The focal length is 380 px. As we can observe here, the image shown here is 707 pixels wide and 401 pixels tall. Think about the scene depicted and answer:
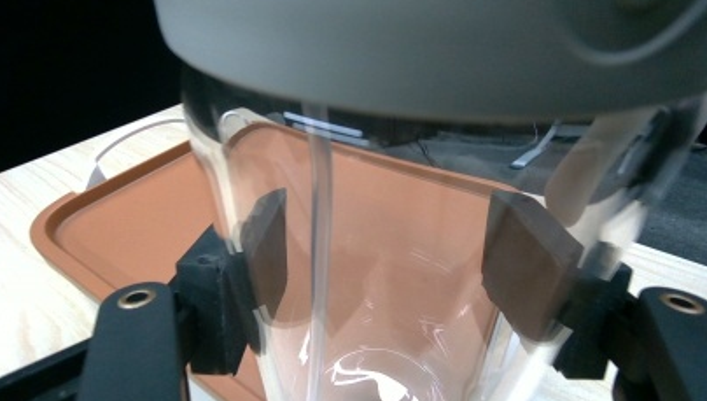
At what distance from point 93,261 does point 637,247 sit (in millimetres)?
421

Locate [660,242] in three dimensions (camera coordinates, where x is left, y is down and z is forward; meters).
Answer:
(-1.000, 0.137, 1.241)

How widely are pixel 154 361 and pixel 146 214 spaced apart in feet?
0.68

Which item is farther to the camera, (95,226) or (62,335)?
(62,335)

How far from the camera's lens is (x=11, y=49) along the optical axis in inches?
25.08

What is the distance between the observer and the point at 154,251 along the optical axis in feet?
0.69

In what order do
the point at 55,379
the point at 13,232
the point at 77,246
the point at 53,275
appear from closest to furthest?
the point at 55,379, the point at 77,246, the point at 53,275, the point at 13,232

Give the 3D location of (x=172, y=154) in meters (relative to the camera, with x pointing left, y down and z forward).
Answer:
(0.133, -0.034, 0.277)

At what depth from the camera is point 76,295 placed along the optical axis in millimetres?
295

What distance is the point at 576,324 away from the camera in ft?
0.24

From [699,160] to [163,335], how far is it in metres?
2.25

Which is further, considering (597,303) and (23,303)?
(23,303)

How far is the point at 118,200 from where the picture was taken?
239mm

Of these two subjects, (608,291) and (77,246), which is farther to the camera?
(77,246)

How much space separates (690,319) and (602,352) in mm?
18

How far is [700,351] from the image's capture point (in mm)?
55

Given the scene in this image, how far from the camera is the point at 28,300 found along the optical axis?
290mm

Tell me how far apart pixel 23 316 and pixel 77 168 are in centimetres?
21.7

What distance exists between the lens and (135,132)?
20.10 inches

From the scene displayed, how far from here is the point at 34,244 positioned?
199 millimetres

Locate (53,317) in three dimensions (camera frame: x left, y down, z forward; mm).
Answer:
(221, 87, 277)

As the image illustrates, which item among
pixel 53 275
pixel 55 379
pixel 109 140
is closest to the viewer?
pixel 55 379

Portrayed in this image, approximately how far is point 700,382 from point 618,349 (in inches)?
0.81
